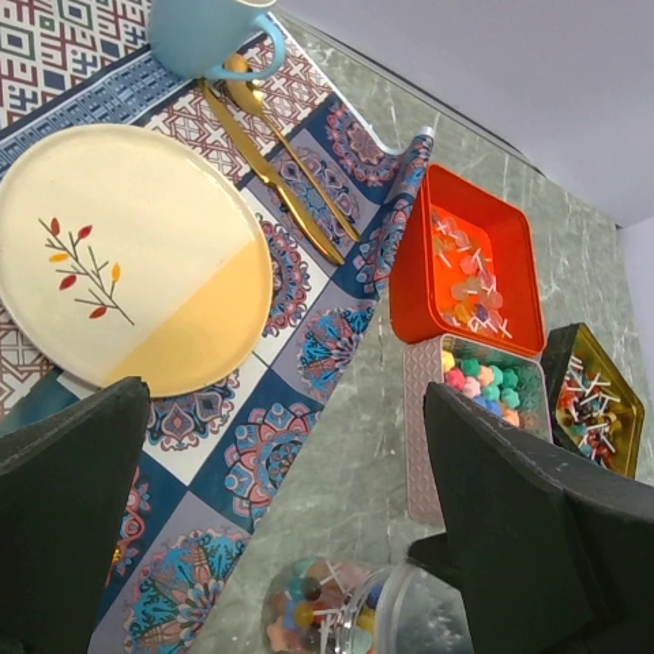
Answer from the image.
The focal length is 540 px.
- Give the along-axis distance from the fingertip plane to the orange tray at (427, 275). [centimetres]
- 28.9cm.
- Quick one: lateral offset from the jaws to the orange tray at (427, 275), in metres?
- 0.119m right.
